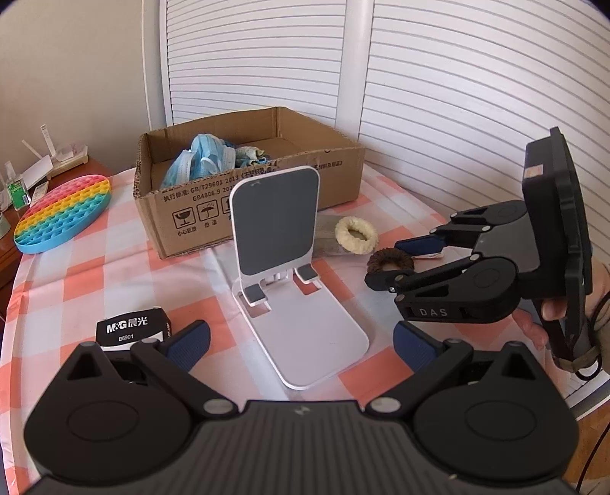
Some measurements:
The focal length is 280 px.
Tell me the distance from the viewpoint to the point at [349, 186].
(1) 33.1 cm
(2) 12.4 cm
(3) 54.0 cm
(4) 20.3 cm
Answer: (1) 33.1 cm
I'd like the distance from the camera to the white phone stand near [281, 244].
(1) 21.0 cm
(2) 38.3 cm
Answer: (1) 21.0 cm
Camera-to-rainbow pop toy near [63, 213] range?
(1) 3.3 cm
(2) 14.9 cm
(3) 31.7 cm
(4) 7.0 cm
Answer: (3) 31.7 cm
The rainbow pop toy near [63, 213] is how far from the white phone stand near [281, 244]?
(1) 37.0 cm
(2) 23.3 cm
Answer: (1) 37.0 cm
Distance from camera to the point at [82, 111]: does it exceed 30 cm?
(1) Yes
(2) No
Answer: (1) Yes
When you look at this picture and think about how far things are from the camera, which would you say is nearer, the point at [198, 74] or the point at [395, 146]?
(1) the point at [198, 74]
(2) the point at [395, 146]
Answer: (2) the point at [395, 146]
